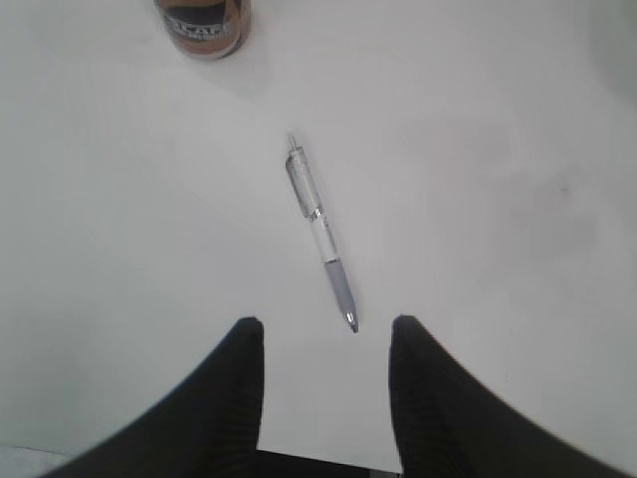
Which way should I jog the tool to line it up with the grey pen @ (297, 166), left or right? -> Left.
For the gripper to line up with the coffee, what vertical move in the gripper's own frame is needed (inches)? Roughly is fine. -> Up by 3in.
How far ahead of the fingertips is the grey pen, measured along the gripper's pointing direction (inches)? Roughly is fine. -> Around 9in.
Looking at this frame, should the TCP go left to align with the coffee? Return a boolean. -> True
